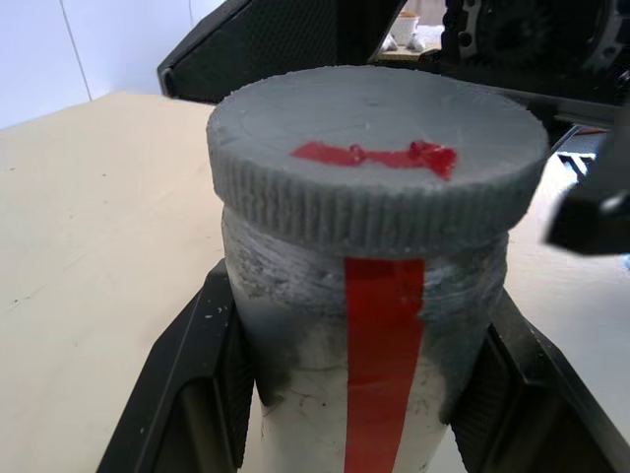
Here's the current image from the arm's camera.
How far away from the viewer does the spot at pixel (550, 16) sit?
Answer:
Looks like 9.1 centimeters.
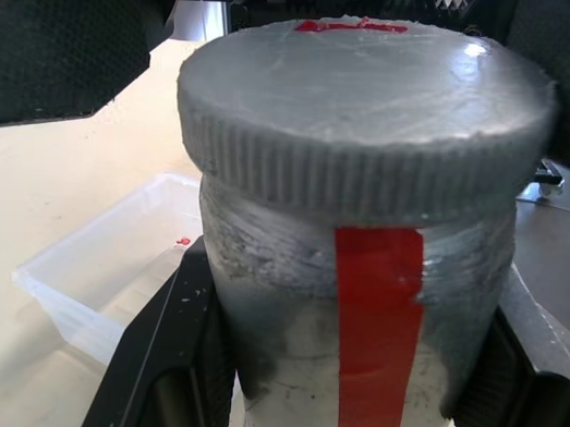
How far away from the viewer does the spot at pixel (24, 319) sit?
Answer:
Looks like 23.3 centimeters.
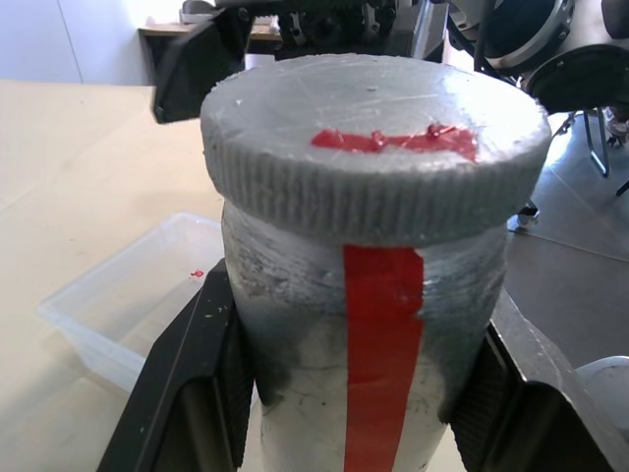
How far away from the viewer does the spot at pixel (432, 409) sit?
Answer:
Looks like 6.7 centimeters.
